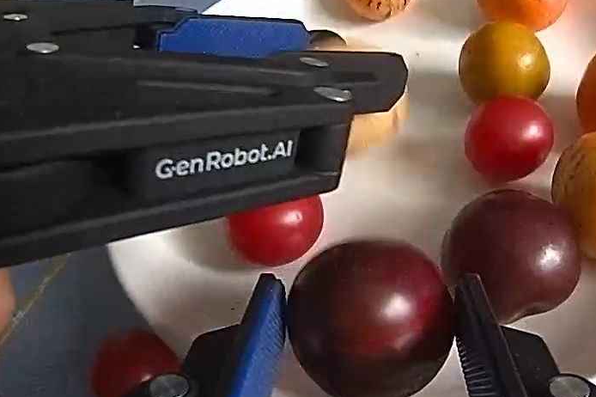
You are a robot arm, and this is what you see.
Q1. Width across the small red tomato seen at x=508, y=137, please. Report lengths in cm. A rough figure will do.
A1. ~3 cm

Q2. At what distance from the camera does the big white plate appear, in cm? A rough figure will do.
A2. ~20 cm

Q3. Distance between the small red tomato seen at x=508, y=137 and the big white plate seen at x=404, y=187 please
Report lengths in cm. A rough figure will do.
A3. ~4 cm

